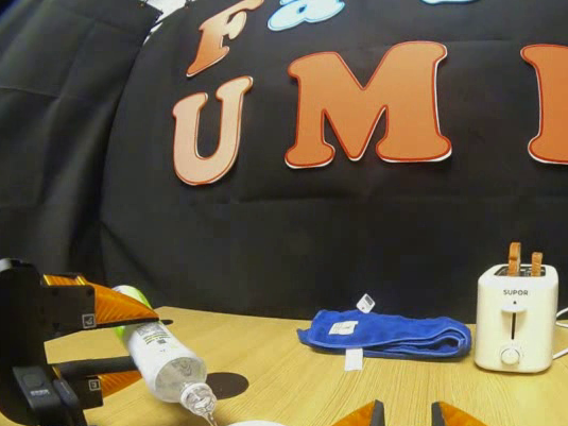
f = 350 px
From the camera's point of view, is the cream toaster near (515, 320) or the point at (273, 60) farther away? the point at (273, 60)
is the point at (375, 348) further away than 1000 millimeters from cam nope
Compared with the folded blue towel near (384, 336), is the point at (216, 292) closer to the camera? nope
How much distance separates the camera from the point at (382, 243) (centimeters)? about 67.9 centimeters
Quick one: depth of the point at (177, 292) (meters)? about 0.979 meters
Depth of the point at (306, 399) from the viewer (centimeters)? about 39.2 centimeters
